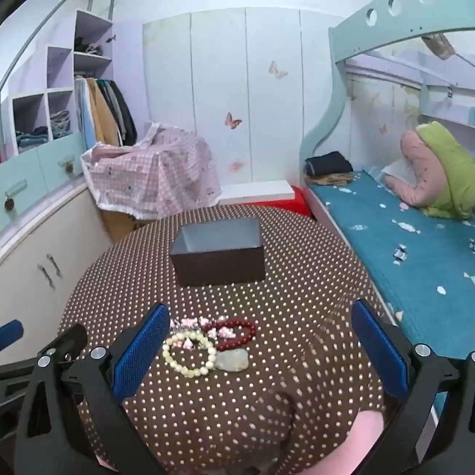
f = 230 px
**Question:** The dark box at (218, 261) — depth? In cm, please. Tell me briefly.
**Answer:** Roughly 33.1 cm from the viewpoint.

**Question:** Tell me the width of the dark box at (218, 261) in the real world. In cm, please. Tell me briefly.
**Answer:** 14.1 cm wide.

